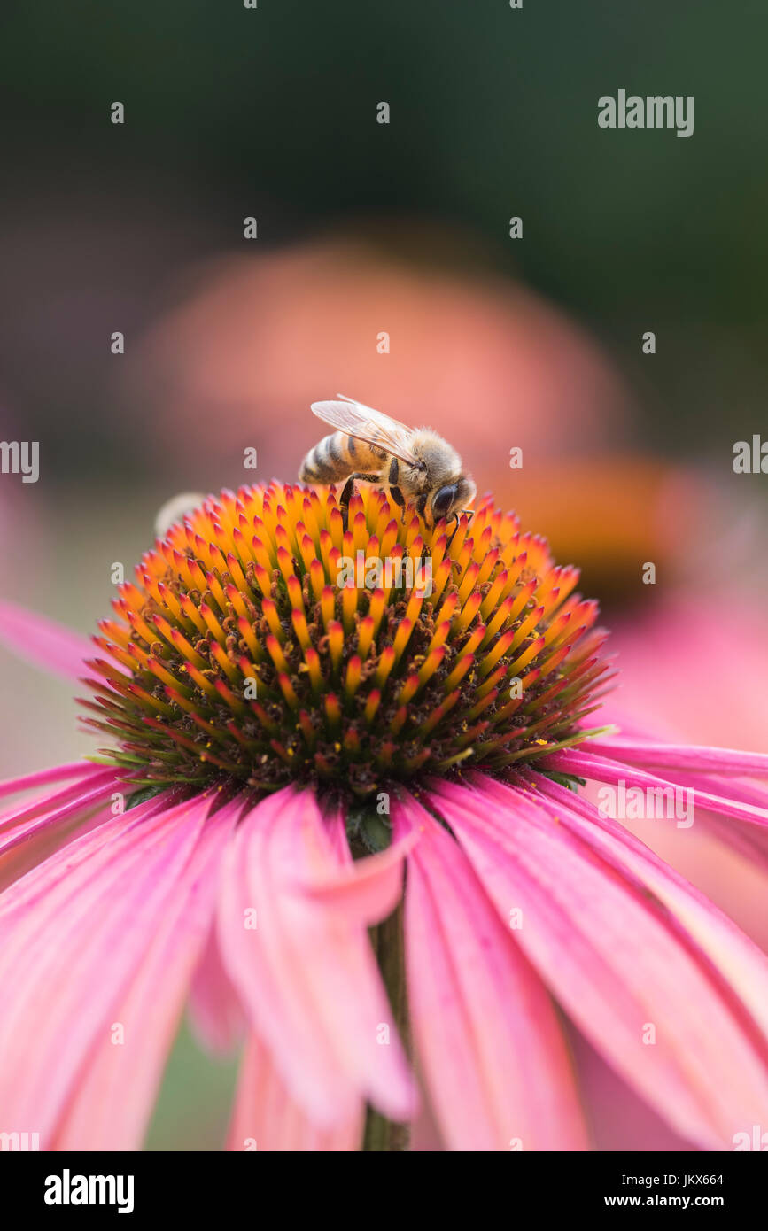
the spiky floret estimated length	3.8 centimetres
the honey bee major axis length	1.5 centimetres
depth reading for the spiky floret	11.0 centimetres
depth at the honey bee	12.5 centimetres
